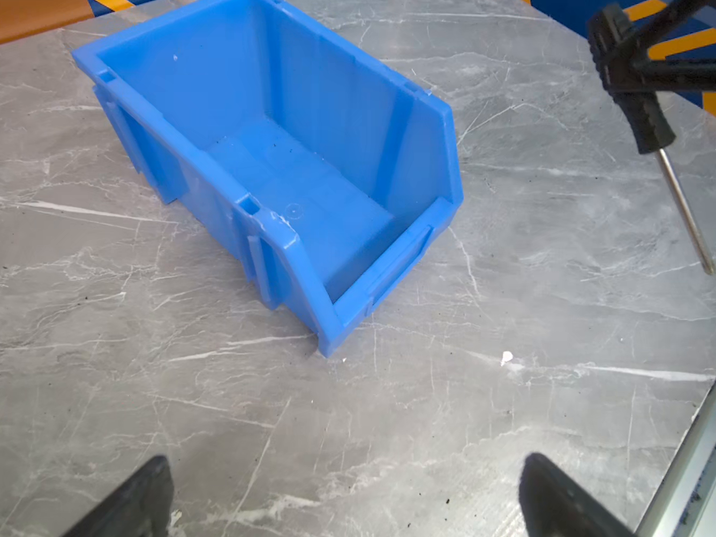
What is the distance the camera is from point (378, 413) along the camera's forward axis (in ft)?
0.815

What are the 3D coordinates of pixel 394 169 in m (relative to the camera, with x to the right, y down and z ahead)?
(0.030, -0.075, 0.294)

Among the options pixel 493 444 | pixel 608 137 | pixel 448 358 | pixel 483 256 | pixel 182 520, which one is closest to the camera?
pixel 182 520

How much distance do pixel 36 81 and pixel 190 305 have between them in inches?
12.38

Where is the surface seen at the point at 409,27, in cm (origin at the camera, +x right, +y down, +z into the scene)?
(7.2, -31.3, 50.2)

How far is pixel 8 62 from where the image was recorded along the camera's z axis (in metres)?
0.381

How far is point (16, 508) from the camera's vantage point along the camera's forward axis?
0.663 feet

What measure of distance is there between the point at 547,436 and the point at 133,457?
10.75 inches

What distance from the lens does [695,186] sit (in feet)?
1.305

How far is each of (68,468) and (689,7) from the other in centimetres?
39.6

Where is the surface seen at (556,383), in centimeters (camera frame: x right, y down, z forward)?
(14.8, 8.1, 27.2)

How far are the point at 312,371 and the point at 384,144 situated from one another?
172 mm

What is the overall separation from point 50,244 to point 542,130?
1.624ft

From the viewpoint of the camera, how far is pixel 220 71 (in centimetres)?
30.8

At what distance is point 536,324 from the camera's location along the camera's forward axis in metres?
0.295

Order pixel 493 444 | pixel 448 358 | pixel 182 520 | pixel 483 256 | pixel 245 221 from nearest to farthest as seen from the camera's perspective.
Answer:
pixel 245 221 < pixel 182 520 < pixel 493 444 < pixel 448 358 < pixel 483 256

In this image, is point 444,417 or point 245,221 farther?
point 444,417

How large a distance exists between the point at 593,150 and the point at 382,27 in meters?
0.306

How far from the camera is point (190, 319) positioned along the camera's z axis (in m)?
0.266

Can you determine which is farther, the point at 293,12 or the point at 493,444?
the point at 293,12

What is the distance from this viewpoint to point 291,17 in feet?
0.925

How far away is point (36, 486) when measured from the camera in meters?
0.208

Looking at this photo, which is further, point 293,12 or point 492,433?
point 293,12
